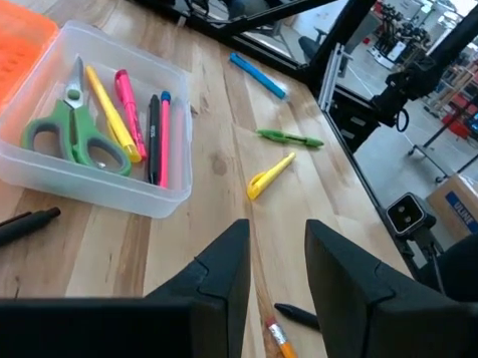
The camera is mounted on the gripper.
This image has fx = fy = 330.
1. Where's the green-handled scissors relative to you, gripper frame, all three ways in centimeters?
left: 15.2 cm, up: 0.2 cm, forward: 16.1 cm
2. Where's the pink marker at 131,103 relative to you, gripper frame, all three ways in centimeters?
left: 13.5 cm, up: 1.6 cm, forward: 24.0 cm
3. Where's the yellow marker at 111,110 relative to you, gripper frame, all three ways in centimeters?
left: 14.2 cm, up: 1.3 cm, forward: 20.9 cm
